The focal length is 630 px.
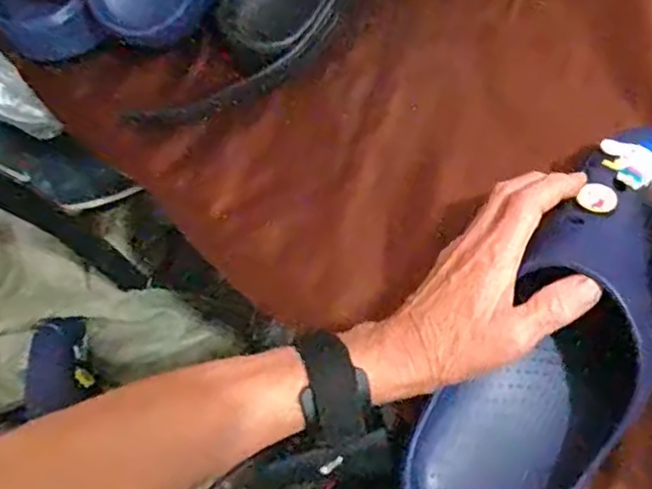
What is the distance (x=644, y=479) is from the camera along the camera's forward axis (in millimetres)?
378

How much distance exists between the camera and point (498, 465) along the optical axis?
374mm

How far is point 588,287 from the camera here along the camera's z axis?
32.7cm

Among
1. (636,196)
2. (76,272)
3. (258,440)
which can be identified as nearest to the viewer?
(258,440)

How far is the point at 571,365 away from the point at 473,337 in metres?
0.09

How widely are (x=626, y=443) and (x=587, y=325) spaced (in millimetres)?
73

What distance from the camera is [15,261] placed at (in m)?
1.03

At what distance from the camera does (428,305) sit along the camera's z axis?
0.36 metres

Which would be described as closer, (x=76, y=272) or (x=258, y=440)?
(x=258, y=440)

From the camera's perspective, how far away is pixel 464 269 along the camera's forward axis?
35.3cm

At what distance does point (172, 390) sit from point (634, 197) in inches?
11.22

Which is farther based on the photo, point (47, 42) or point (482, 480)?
point (47, 42)

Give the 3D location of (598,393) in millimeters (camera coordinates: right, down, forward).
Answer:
(167, 90, 377)

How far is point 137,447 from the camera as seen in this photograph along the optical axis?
0.32m

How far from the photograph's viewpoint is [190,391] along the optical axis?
323 mm

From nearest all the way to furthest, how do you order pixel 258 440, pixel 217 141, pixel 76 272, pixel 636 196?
1. pixel 258 440
2. pixel 636 196
3. pixel 217 141
4. pixel 76 272

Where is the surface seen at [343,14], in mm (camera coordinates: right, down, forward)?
(16, -191, 503)

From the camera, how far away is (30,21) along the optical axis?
0.56 metres

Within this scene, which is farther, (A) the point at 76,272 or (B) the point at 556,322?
(A) the point at 76,272

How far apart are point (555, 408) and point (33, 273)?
2.771 feet

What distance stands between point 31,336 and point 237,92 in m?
0.61

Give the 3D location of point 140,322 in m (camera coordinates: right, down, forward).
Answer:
(-0.253, 0.102, 0.965)

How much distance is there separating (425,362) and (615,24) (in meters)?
0.34
